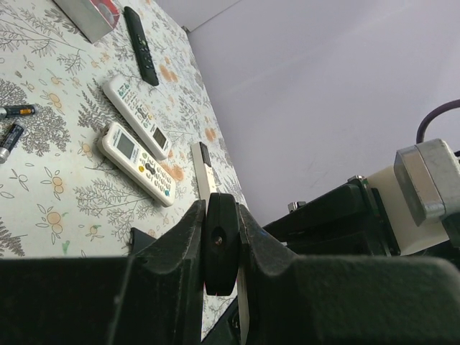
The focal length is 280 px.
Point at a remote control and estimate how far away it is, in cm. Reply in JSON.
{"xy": [117, 144], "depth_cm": 32.8}
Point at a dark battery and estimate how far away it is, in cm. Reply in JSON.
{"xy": [18, 127], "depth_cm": 23.6}
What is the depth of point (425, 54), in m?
0.683
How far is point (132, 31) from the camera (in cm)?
50.6
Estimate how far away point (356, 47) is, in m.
0.737
